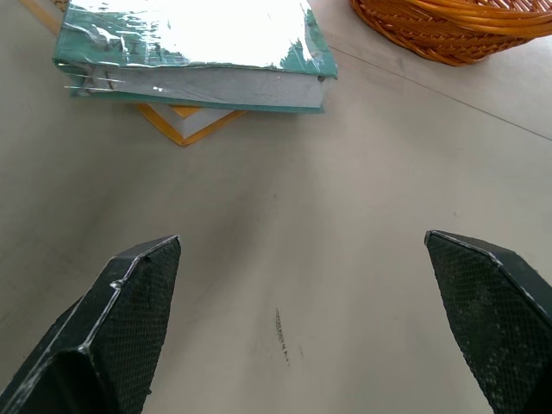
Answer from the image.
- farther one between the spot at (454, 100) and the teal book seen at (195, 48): spot at (454, 100)
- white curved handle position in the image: no white curved handle in this image
